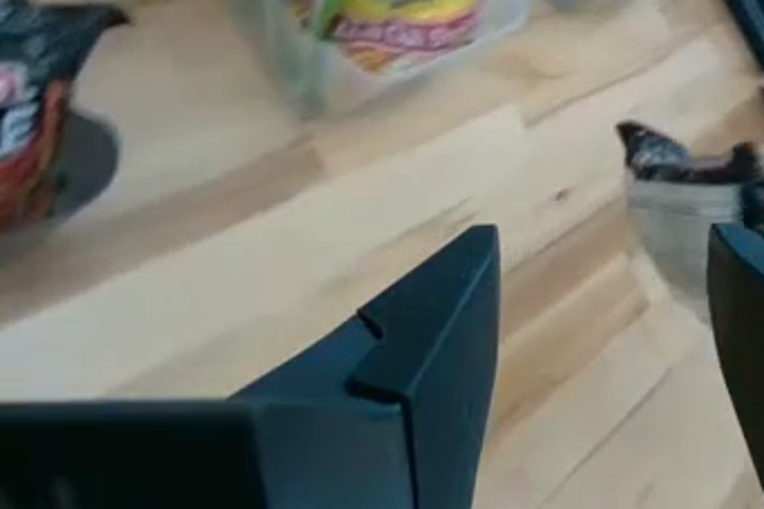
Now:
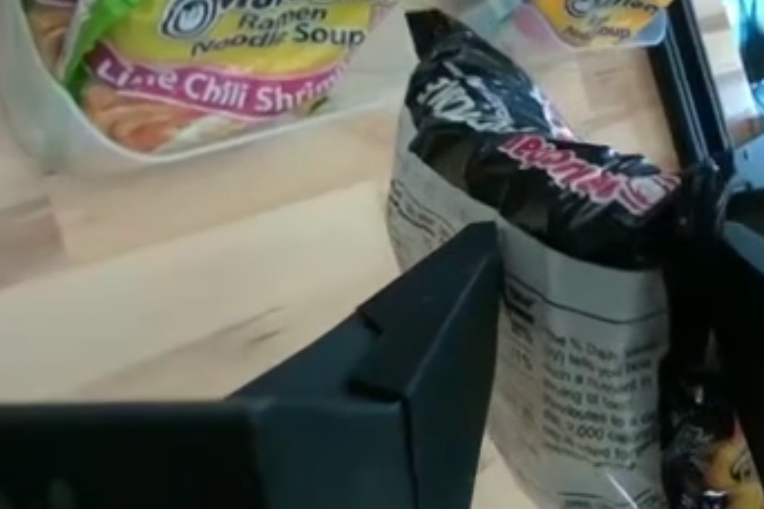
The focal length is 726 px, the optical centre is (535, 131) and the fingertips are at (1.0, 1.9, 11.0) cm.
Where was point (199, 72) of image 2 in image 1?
[394, 24]
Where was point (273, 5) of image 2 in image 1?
out of view
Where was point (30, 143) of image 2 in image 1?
[291, 99]
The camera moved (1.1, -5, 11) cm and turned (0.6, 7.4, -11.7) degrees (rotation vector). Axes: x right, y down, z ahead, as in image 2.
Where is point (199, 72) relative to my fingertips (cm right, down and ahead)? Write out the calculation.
Match in image 1: (394, 24)
Lens distortion: small
Without the rotation = (394, 24) rotated by (-0.6, -7.4, 11.7) degrees = (320, -8)
Shift in x = 320 - 199 = 121 px
Pixels from centre = 320 - 535 = -215 px
Depth = (focal length * move right - pixels from centre * move ahead) / shift = (726 * 1.1 - (-215) * 11) / 121 = (798.6 - (-2365)) / 121 = 3163.6 / 121 = 26.1 cm
Right of the camera = (x - centre x) * depth / focal length = (199 - 535) * 26.1 / 726 = -12.1 cm
Down from the camera = (y - centre y) * depth / focal length = (72 - 131) * 26.1 / 726 = -2.1 cm
From the fingertips = (right, down, depth) - fingertips = (-12.1, -2.1, 26.1) - (1.0, 1.9, 11.0) = (-13.1, -4.0, 15.1) cm
Would the fingertips close on that exact spot? no
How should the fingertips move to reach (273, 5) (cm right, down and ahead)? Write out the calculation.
Match in image 1: out of view, so can't triangulate
Estimated depth ≈ 25.6 cm
Right of the camera = (x - centre x) * depth / focal length = (273 - 535) * 25.6 / 726 = -9.2 cm
Down from the camera = (y - centre y) * depth / focal length = (5 - 131) * 25.6 / 726 = -4.4 cm
From the fingertips = (right, down, depth) - fingertips = (-9.2, -4.4, 25.6) - (1.0, 1.9, 11.0) = (-10.2, -6.3, 14.6) cm
Would the fingertips close on that exact spot? no
